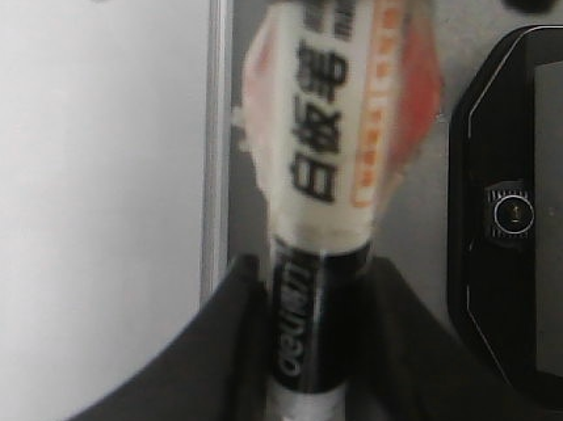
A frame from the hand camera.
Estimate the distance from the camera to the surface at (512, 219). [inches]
32.3 in
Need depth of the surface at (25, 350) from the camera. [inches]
11.3 in
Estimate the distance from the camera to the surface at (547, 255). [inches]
30.4 in
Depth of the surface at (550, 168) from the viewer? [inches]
30.0 in
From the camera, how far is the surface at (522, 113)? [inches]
33.2 in
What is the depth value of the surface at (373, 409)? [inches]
3.7 in
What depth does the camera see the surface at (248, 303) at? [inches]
4.1 in
